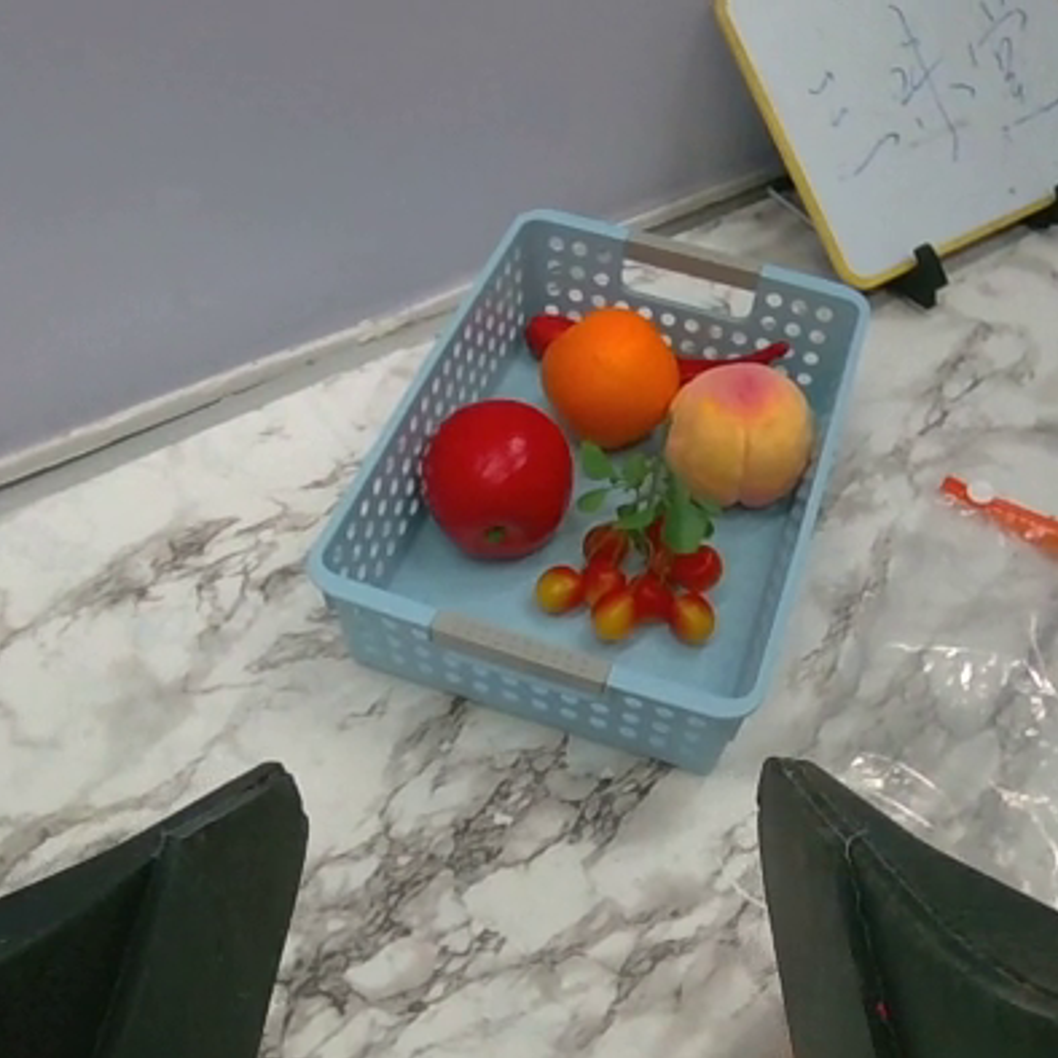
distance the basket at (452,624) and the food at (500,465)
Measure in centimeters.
It's about 10.0 centimeters.
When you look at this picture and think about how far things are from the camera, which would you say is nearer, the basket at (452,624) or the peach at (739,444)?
It looks like the basket is nearer.
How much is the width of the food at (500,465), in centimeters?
Around 7.5 centimeters across.
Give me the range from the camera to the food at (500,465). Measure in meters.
Looks like 0.516 meters.
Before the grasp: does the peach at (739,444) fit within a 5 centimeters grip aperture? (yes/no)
No
